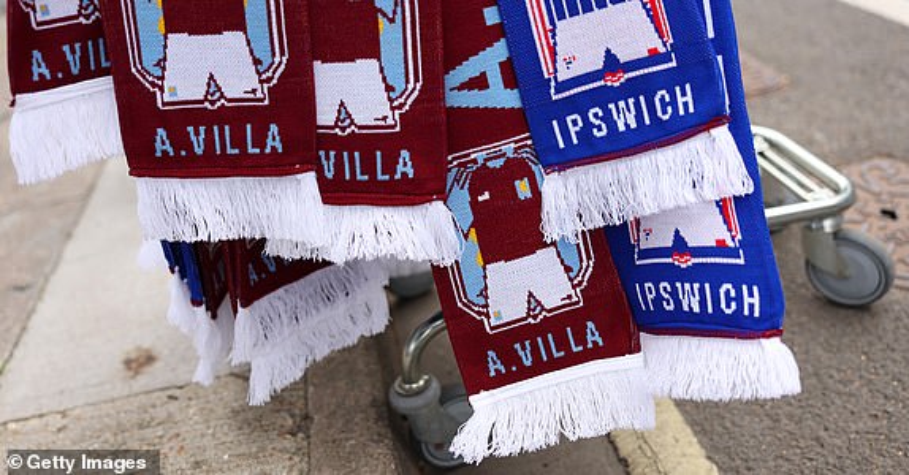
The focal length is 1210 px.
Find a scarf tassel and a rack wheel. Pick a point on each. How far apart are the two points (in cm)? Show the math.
Scarf tassel: pixel (643, 184), depth ~ 114.7 cm
Rack wheel: pixel (860, 271), depth ~ 167.2 cm
Gap across the image ~ 39.5 cm
Depth gap = 167.2 - 114.7 = 52.5 cm
Straight-line distance = sqrt(gap across the image**2 + depth gap**2) = sqrt(39.5**2 + 52.5**2) = 65.7 cm
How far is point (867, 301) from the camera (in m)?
1.686
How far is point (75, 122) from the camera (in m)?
1.168
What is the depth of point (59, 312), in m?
1.857
